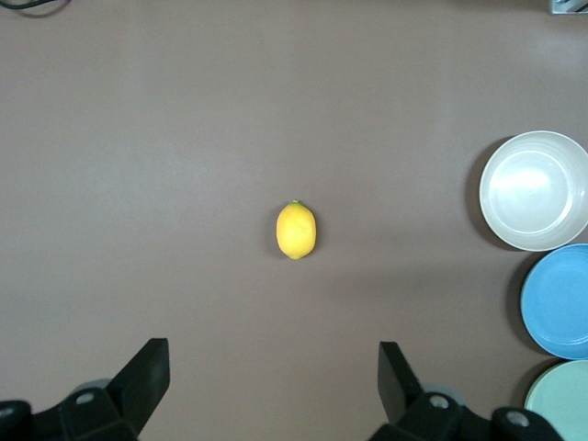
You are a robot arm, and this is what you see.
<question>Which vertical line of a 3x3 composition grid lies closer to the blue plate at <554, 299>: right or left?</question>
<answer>right</answer>
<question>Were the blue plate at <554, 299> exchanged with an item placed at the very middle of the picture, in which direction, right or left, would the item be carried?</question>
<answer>right</answer>
